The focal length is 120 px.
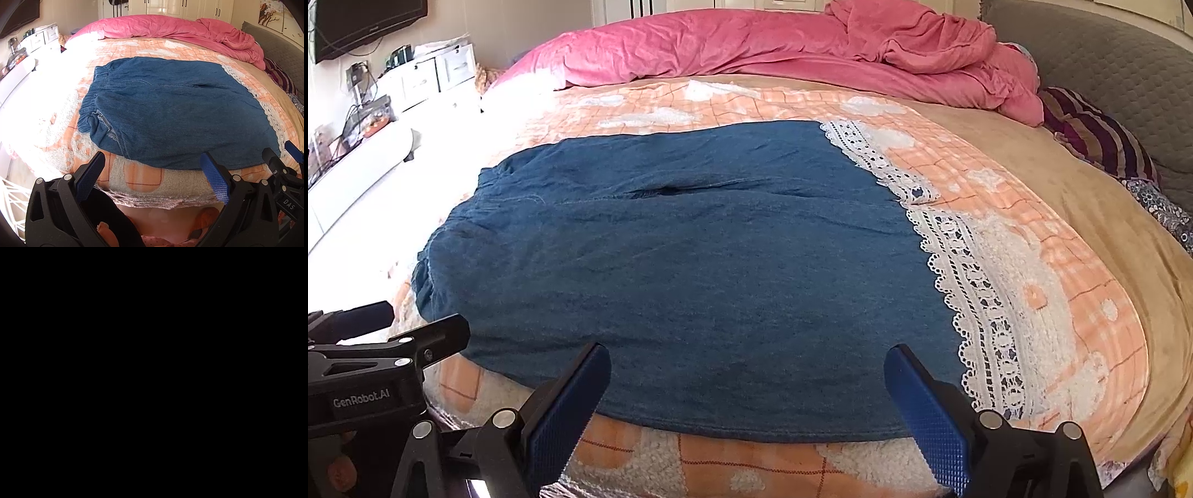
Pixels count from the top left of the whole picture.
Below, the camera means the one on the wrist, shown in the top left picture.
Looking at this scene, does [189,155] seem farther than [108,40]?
No

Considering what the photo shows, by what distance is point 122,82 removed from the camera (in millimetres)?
231

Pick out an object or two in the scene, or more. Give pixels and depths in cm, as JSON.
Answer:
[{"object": "elastic waistband", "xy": [94, 89], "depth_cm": 21.5}, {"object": "orange checked fleece blanket", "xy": [144, 180], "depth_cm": 15.2}]

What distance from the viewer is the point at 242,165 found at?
0.479 feet

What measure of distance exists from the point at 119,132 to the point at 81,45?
2.741ft

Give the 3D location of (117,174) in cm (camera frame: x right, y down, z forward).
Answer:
(-5.0, 7.7, 15.3)

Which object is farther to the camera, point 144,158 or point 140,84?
point 140,84

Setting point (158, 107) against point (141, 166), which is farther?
point (158, 107)

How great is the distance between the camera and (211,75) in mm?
275

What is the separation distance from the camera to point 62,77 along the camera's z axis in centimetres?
29.3

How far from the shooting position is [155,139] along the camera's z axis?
0.500 feet

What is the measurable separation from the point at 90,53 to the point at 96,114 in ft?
1.517

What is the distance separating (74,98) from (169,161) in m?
0.237

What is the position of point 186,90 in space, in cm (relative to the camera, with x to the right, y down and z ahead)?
(7.2, -6.3, 23.0)

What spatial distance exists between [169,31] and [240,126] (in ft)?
2.704

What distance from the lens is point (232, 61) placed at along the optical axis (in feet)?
1.710

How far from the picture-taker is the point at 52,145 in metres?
0.158

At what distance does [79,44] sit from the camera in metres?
0.623
